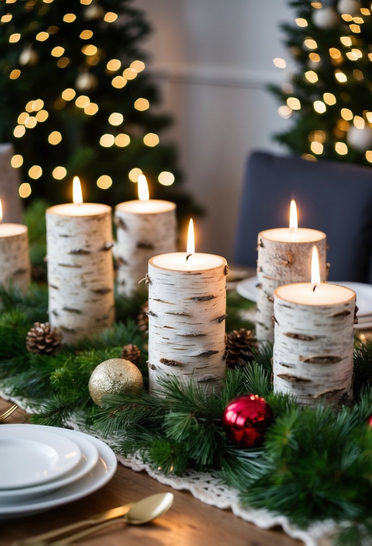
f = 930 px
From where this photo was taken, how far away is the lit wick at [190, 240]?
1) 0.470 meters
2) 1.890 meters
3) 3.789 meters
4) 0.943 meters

4

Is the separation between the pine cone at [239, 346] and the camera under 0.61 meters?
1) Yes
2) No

2

